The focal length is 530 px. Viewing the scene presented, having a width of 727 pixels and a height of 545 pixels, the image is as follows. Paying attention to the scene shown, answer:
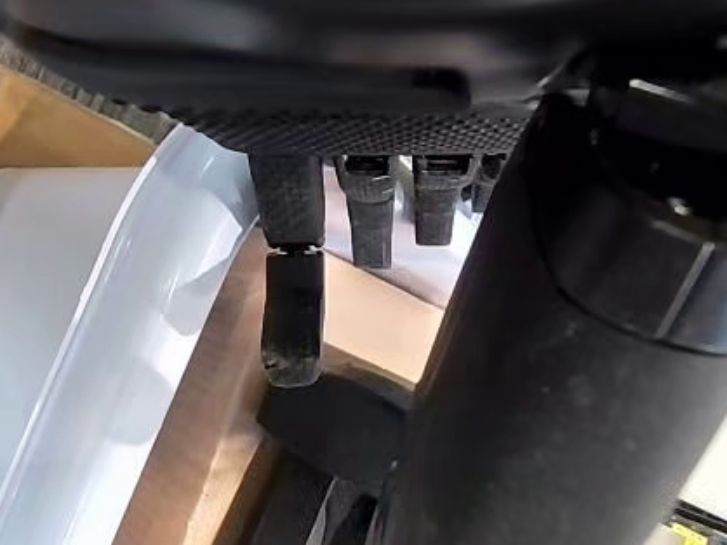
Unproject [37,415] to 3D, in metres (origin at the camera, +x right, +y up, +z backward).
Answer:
(-0.085, -0.037, -0.149)

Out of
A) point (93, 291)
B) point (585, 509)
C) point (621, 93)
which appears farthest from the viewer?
point (93, 291)

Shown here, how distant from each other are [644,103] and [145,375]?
0.449 feet

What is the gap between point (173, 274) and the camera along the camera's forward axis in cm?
14.6

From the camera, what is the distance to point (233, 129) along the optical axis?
0.299 ft

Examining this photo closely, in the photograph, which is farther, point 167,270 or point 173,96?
point 167,270

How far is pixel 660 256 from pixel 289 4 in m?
0.050

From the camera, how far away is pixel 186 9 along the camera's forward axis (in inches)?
2.16

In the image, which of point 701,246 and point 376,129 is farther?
point 376,129

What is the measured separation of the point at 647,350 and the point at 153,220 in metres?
0.121

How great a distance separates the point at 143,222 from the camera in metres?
0.142

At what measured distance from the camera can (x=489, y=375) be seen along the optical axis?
7.7cm

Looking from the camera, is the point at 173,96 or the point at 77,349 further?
the point at 77,349

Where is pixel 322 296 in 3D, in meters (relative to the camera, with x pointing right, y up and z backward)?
(-0.011, -0.007, -0.149)

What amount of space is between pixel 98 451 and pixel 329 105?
0.124 m

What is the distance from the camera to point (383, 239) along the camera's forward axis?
0.168 meters

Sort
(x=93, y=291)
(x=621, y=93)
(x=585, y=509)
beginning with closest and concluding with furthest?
1. (x=621, y=93)
2. (x=585, y=509)
3. (x=93, y=291)

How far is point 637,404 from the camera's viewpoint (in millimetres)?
69

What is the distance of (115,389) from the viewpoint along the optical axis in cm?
14.7

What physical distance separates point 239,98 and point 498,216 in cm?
3.8

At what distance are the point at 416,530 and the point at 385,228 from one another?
0.090 metres

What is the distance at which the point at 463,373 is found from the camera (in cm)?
8.1

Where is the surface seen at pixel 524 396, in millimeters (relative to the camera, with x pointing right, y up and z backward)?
(23, -18, -74)
